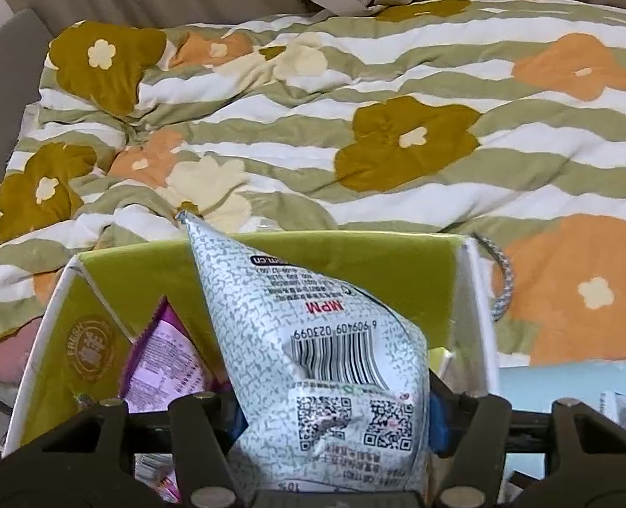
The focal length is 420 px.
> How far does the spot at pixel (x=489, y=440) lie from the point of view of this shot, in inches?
2.8 inches
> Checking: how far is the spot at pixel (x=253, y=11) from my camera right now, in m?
1.131 metres
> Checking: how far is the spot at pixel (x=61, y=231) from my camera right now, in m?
0.676 metres
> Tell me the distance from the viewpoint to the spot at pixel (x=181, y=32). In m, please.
0.932 metres
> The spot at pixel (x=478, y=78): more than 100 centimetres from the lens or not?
no
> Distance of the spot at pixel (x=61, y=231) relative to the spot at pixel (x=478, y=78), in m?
0.812 metres
